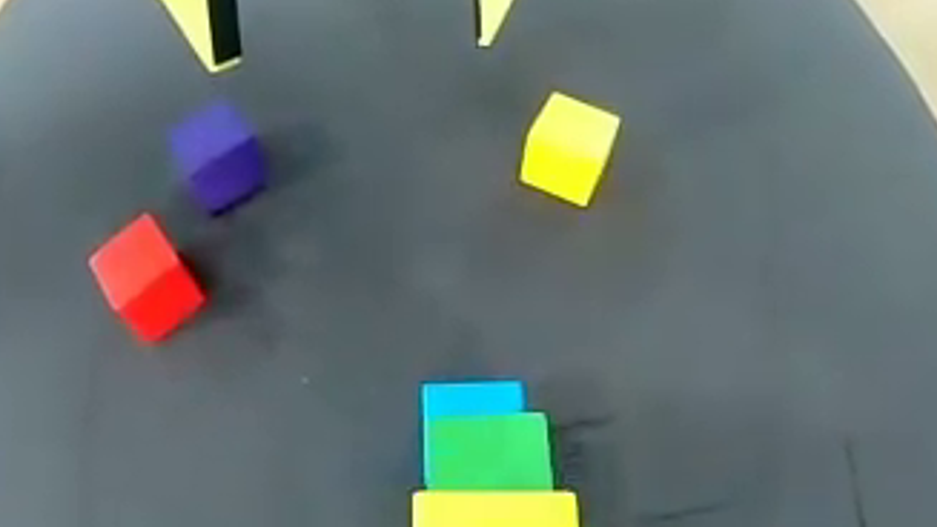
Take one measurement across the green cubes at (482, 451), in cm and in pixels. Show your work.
True size ≈ 2.9 cm
Opposite edges: (425, 451), (548, 451)
Size in pixels = 548 − 425 = 123 px
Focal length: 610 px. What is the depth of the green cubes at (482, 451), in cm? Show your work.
Depth = focal length × true size ÷ size in pixels = 610 × 2.9 ÷ 123 = 14.4 cm
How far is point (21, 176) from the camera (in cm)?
22.8
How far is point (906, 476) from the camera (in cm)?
21.5
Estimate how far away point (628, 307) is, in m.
0.232
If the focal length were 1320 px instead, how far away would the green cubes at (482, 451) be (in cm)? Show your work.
Depth = focal length × true size ÷ size in pixels = 1320 × 2.9 ÷ 123 = 31.1 cm
